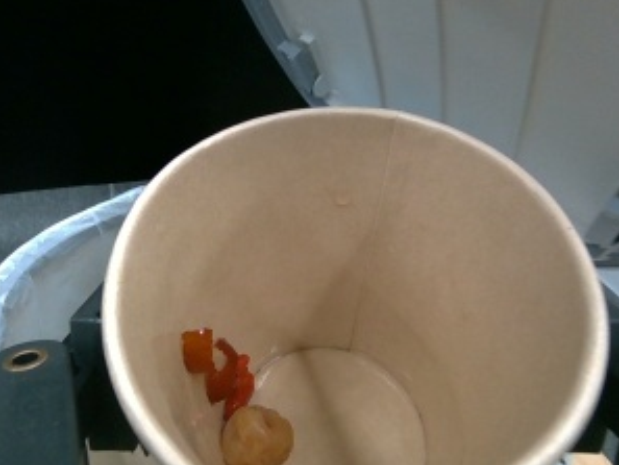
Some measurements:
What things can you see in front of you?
I can see a tan cup, some reddish-orange pieces, a round light brown lump, dark gripper parts and a whitish curved rim.
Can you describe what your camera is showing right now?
I'm looking down into a tan paper-like cup that is nearly empty, with a few reddish-orange pieces and a rounded light brown lump near the bottom left. Dark gripper parts are visible on either side of it. Behind it are pale surfaces, a whitish curved rim and a very dark area.
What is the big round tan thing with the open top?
It's an open cup that looks like it's made of paper.
whats closer to the camera the point at <494, 80> or the cup at <430, 245>
The cup
